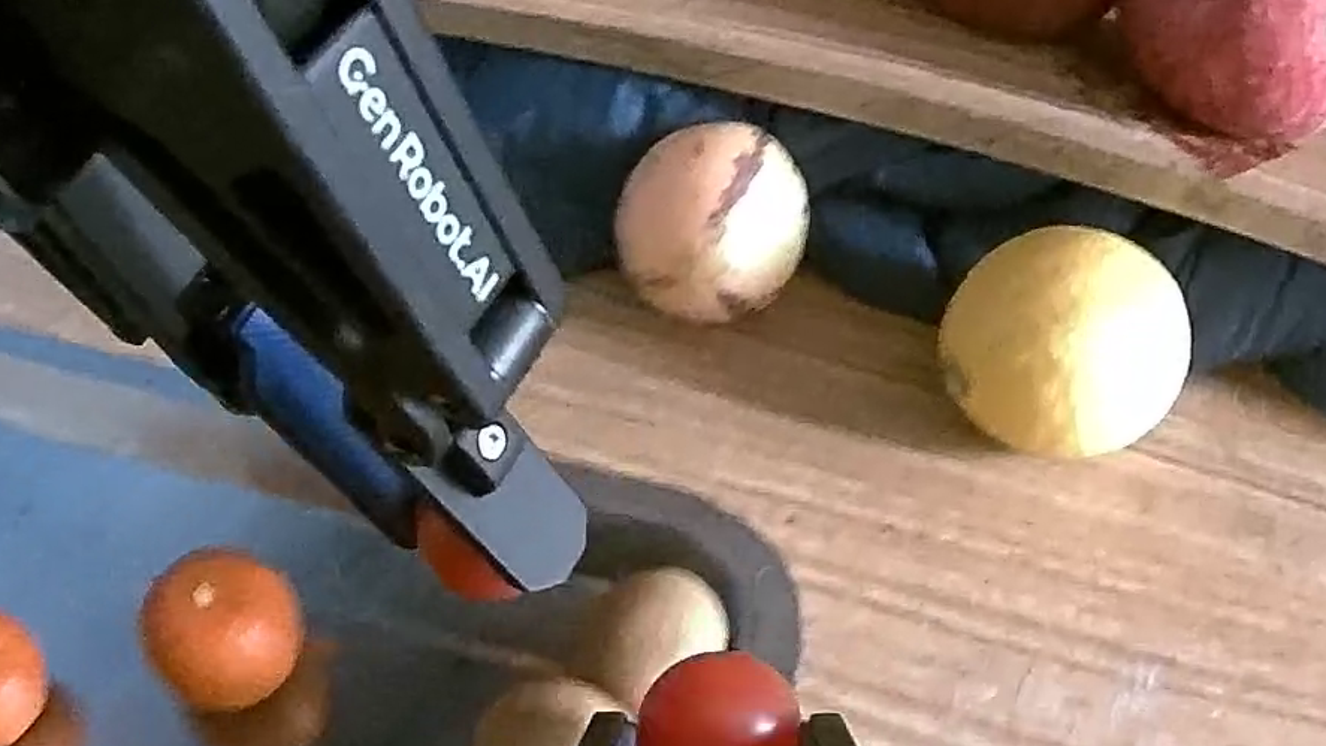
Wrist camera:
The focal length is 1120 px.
Seen from the wrist camera, is moving the pale round fruit seen at [713, 223] toward the yellow citrus a move to the right or to the left?
A. left B. right
B
Is the pale round fruit seen at [713, 223] narrow enough for the fingers, given they open to 0.091 metres?
A. Yes B. No
A
To land on the yellow citrus, should the pale round fruit seen at [713, 223] move up or down on screen?
A. up B. down
B
